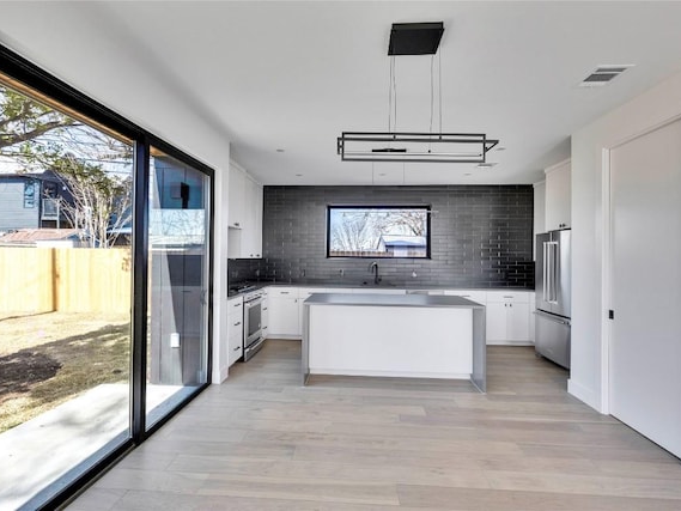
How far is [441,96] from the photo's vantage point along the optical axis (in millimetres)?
2800

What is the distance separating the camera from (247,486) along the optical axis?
208 cm

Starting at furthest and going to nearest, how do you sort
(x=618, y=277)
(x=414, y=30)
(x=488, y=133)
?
(x=488, y=133) > (x=618, y=277) > (x=414, y=30)

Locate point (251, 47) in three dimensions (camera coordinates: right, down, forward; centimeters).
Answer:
(-52, -123, 214)

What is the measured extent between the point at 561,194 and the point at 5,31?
502 centimetres

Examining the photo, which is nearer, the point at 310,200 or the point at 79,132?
the point at 79,132

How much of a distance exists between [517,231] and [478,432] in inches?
162

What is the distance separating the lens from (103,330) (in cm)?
226

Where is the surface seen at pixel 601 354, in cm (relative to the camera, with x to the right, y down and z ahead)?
(226, 86, 320)

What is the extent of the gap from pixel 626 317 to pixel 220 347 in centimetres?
370

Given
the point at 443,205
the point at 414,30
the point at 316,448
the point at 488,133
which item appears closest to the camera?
the point at 414,30

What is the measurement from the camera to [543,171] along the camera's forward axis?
5109 mm

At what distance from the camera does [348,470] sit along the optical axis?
2.25 meters

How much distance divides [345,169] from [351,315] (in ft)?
7.23

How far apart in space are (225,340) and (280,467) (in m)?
1.90

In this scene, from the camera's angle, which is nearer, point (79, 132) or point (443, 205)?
point (79, 132)

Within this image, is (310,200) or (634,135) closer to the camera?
(634,135)

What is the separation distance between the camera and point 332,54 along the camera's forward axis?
221cm

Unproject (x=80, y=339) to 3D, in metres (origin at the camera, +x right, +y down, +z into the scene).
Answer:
(-1.51, 0.49, 2.08)

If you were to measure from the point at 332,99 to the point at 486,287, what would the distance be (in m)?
4.05

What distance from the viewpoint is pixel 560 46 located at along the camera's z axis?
2.13m

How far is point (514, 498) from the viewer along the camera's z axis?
2018 millimetres

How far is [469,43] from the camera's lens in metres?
2.10
